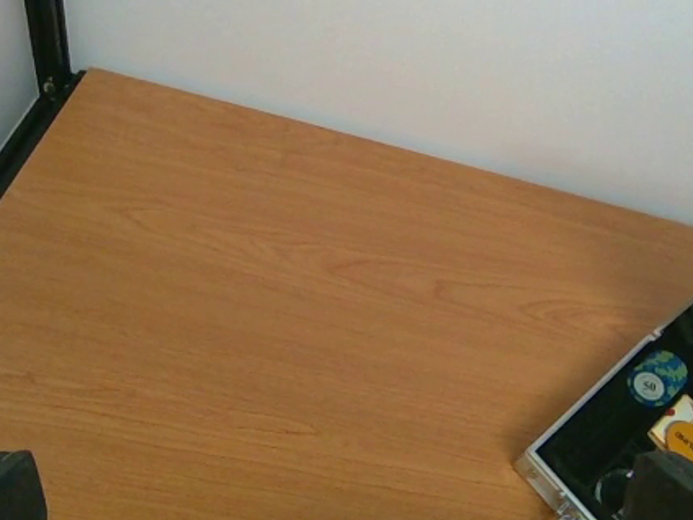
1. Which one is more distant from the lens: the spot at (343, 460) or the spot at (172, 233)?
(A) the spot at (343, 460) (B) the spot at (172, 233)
B
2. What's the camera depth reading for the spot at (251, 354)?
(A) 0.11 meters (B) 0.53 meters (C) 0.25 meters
B
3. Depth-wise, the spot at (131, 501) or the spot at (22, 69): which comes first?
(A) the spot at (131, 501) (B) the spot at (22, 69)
A
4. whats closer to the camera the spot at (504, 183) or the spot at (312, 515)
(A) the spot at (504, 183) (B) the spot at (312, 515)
B
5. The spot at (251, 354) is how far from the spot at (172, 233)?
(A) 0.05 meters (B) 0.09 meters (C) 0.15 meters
C
